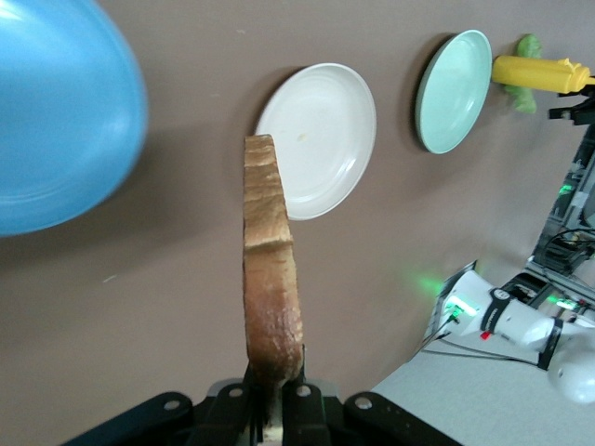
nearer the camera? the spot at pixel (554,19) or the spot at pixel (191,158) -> The spot at pixel (191,158)
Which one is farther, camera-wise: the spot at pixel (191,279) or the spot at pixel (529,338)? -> The spot at pixel (529,338)
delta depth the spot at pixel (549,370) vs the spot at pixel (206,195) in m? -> ~0.442m
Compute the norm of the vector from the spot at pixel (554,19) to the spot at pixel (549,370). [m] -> ~0.790m
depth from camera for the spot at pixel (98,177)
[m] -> ~0.320m
